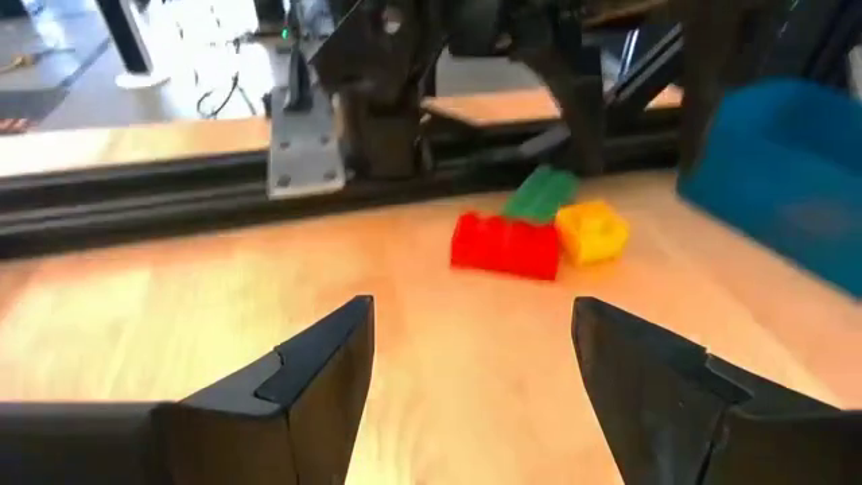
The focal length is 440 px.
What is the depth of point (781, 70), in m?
0.350
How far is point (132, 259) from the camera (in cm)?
26.6
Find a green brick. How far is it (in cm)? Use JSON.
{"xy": [542, 191], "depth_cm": 29.3}
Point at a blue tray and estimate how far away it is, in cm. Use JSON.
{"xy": [781, 167], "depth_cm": 25.7}
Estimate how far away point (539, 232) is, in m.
0.259
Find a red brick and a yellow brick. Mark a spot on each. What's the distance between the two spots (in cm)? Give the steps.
Red brick: at (505, 245), depth ~ 25.4 cm
Yellow brick: at (593, 229), depth ~ 26.2 cm
Offset in the image plane ~ 5.5 cm
Depth offset = 26.2 - 25.4 = 0.8 cm
Distance = sqrt(offset in the image plane**2 + depth offset**2) = sqrt(5.5**2 + 0.8**2) = 5.6 cm
